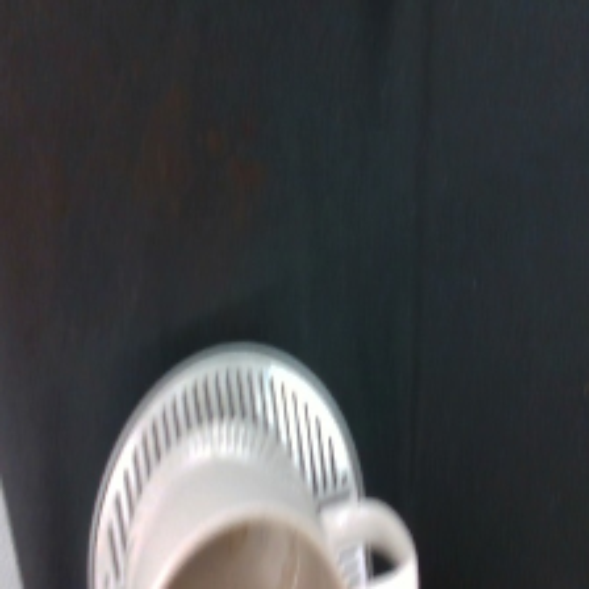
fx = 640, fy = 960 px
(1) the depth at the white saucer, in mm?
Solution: 348
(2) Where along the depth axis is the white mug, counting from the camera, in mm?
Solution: 269
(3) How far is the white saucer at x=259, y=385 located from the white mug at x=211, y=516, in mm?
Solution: 86
